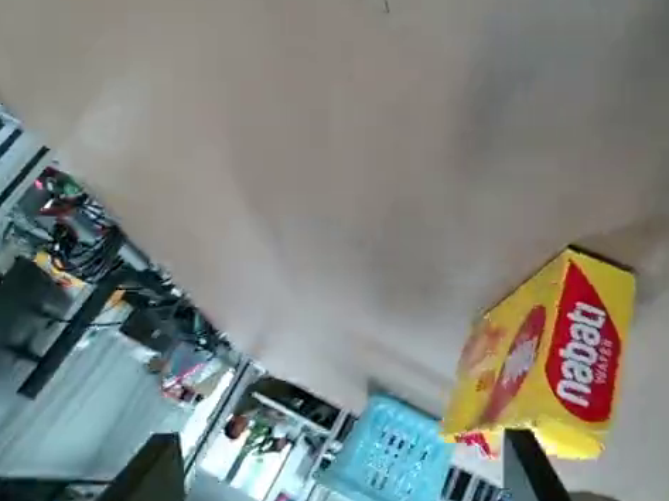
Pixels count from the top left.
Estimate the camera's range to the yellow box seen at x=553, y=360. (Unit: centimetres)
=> 24.1 centimetres
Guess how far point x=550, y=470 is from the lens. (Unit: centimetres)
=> 11.3 centimetres
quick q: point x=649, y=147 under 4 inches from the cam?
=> no
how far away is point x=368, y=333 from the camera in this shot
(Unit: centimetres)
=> 63.4 centimetres
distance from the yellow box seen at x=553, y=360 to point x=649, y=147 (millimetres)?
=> 103 millimetres
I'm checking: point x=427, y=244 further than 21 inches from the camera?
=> no
